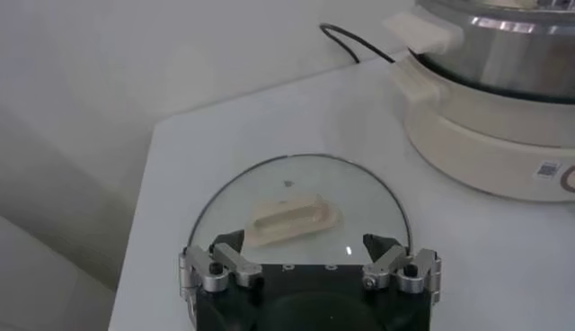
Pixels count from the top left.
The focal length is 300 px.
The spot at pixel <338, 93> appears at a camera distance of 56.7 centimeters.
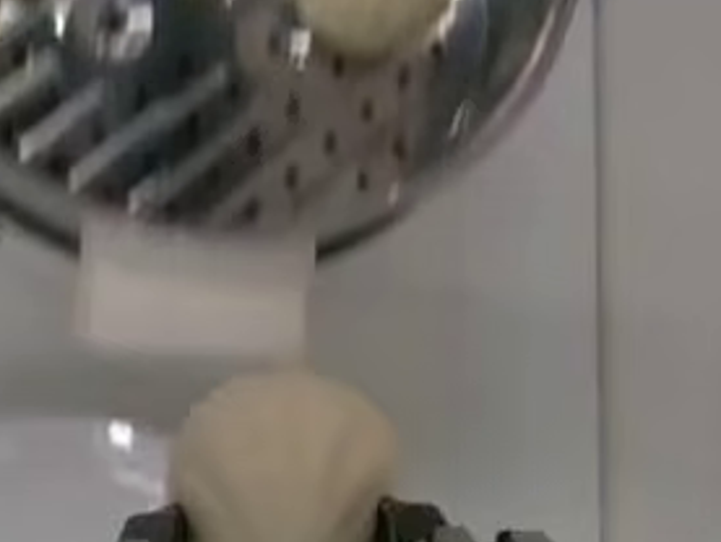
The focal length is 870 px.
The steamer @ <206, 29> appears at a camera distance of 38.2 centimeters.
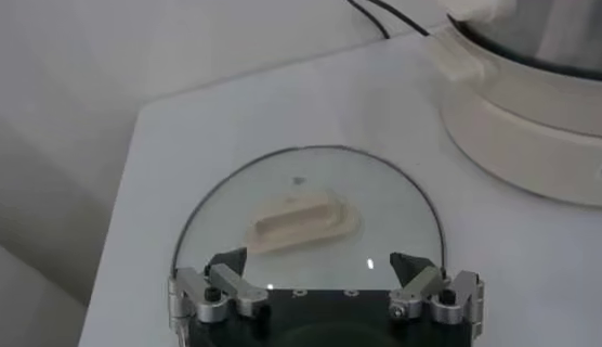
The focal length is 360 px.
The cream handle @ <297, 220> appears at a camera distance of 34.3 centimeters.
